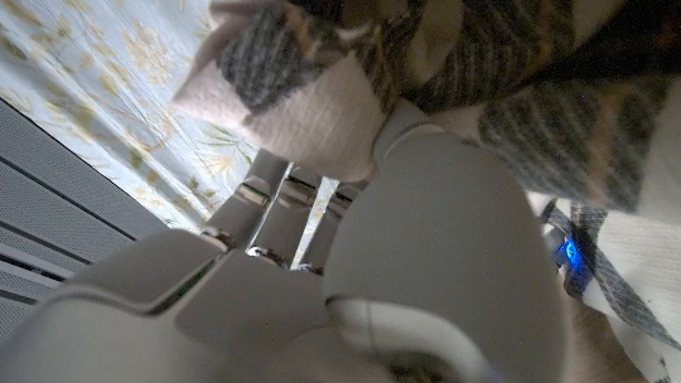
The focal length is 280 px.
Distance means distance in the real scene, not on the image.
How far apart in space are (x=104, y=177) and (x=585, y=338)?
3.053 feet

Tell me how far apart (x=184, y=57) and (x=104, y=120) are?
221 millimetres

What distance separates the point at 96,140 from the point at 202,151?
0.20 meters

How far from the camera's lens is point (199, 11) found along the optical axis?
0.41m

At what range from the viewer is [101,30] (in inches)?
16.57

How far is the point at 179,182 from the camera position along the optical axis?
0.67 m

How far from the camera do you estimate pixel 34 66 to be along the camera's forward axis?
0.45 meters

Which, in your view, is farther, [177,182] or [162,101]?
[177,182]

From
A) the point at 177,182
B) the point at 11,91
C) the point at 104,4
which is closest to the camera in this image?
the point at 104,4

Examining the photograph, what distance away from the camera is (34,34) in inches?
16.34

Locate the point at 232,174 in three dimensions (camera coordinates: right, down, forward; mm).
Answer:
(-259, -37, 667)

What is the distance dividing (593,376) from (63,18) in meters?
0.81

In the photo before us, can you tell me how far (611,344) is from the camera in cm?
28.4

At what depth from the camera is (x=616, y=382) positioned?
11.20 inches

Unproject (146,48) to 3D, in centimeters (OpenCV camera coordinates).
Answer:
(-30.5, -20.7, 44.4)

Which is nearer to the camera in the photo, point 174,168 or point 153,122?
point 153,122

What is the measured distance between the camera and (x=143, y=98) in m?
0.51
